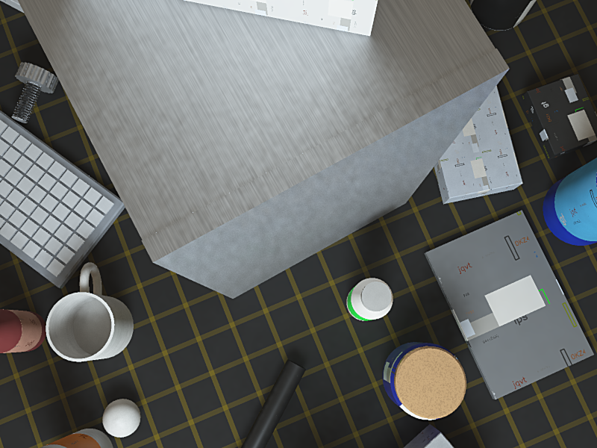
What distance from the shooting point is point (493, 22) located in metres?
0.848

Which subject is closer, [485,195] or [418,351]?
[418,351]

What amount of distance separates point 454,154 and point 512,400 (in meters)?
0.301

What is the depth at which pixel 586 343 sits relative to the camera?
0.794 metres

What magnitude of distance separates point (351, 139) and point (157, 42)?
134 millimetres

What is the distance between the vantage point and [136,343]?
811mm

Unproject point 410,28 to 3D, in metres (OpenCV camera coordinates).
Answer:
(0.069, -0.120, 0.413)

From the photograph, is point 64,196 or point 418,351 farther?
point 64,196

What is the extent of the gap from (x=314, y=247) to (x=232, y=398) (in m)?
0.209

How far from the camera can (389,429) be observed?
0.792m

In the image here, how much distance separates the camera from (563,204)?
76.4 cm

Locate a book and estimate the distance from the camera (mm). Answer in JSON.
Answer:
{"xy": [508, 305], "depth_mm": 802}

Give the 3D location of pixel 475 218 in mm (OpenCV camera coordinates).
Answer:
(220, -7, 831)

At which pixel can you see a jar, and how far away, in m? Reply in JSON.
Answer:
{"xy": [424, 380], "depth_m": 0.701}

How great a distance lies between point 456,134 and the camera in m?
0.539

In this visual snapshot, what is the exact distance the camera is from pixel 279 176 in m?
0.399

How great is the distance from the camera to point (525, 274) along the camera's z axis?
31.79 inches

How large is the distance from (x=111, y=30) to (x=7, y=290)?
515 millimetres

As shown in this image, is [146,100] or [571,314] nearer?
[146,100]
